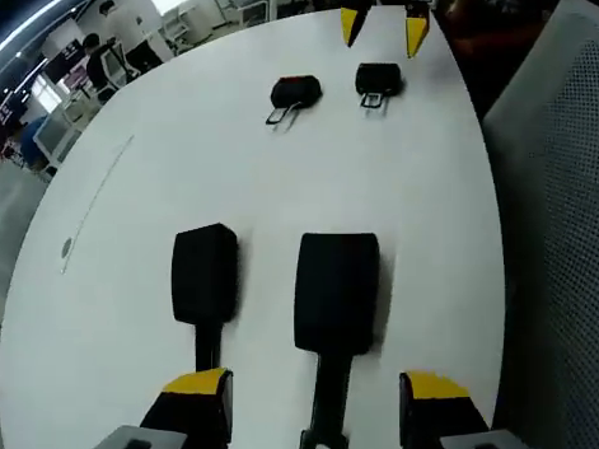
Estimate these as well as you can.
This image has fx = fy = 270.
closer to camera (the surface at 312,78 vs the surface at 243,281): The surface at 243,281
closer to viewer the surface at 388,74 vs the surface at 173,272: The surface at 173,272
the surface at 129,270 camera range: 248mm
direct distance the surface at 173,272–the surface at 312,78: 253mm
